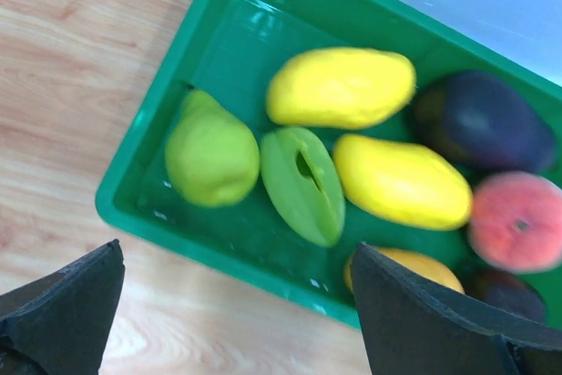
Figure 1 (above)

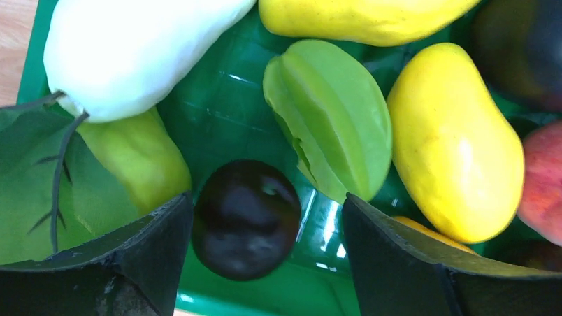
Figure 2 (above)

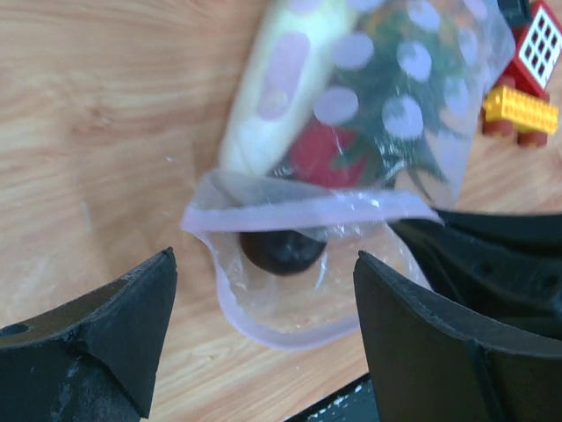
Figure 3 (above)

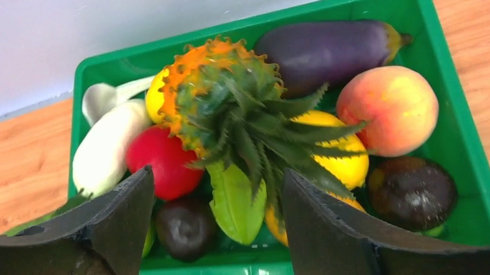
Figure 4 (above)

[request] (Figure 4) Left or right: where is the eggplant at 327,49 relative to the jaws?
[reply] right
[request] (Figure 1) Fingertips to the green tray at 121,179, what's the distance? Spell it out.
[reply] one hundred forty-one millimetres
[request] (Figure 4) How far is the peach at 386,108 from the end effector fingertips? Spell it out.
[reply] one hundred sixty-six millimetres
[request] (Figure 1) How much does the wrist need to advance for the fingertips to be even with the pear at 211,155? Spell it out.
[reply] one hundred fifteen millimetres
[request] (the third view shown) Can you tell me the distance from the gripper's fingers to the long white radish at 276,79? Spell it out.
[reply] one hundred forty-seven millimetres
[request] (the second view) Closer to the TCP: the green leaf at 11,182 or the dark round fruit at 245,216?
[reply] the dark round fruit
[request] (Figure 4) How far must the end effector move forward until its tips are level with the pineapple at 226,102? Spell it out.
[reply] sixty-six millimetres
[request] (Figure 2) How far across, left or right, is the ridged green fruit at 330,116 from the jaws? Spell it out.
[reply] twenty-nine millimetres right
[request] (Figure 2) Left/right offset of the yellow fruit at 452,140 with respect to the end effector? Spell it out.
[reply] ninety-three millimetres right
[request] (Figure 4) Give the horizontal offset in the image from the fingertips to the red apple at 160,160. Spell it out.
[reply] fifty-three millimetres left
